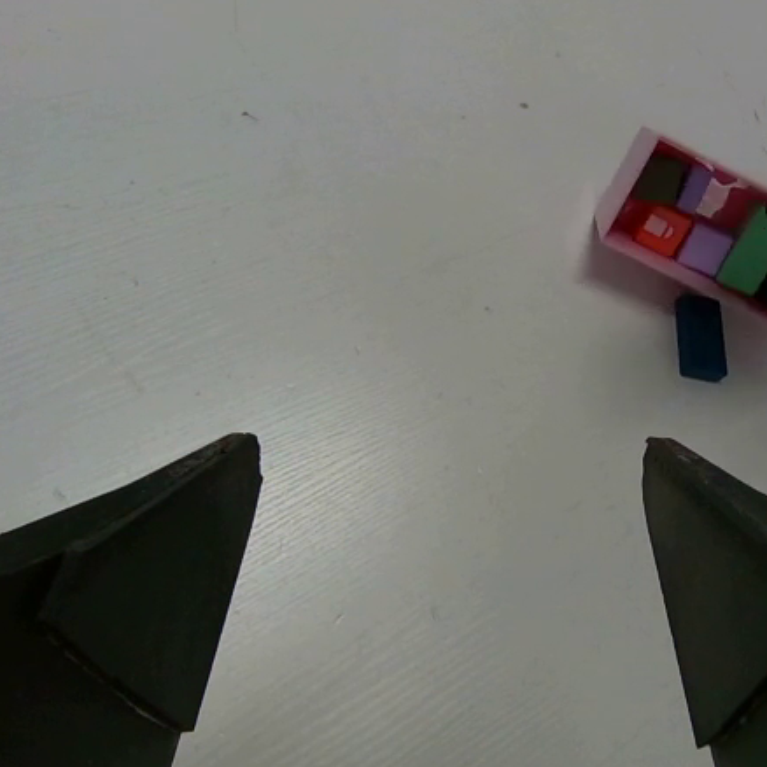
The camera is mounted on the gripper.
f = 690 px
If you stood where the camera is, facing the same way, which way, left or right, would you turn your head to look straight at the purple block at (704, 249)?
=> Right.
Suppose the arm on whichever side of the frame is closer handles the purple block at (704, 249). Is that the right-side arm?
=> Yes.
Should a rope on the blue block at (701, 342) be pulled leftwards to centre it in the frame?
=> Yes.
